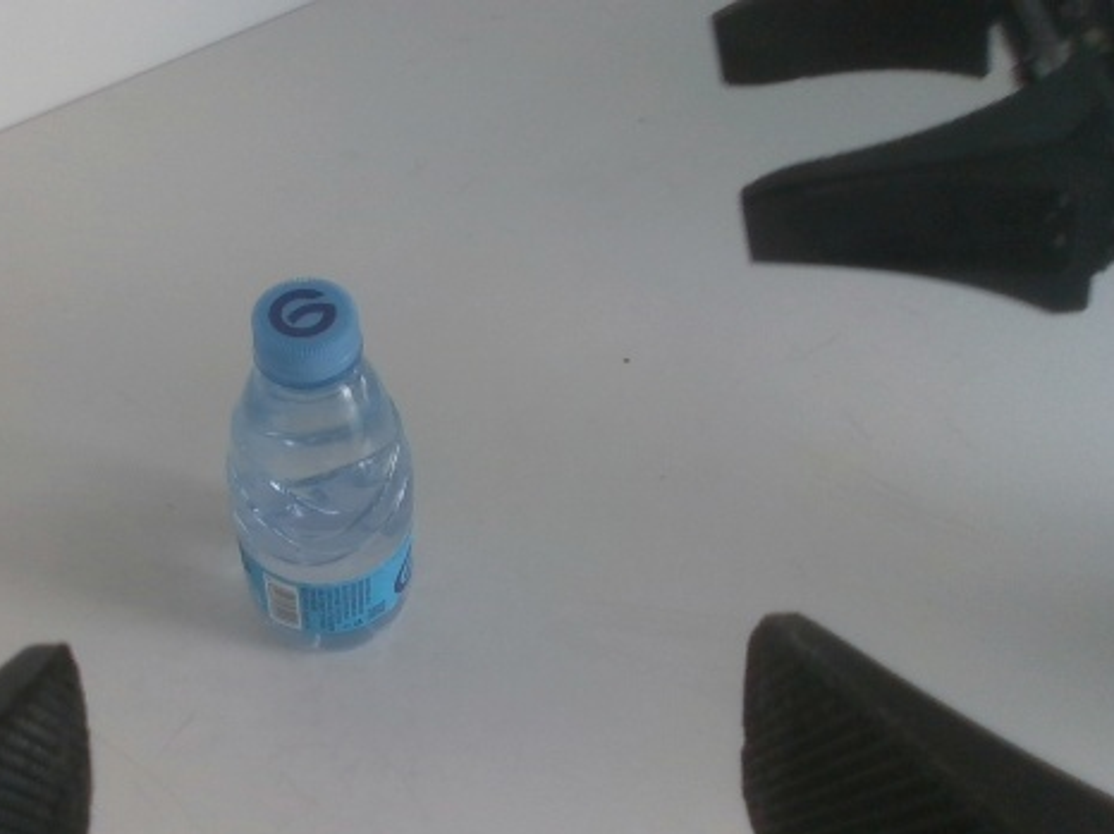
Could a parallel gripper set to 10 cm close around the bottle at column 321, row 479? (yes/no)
Yes
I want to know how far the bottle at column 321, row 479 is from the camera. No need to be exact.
It's 34 cm away.
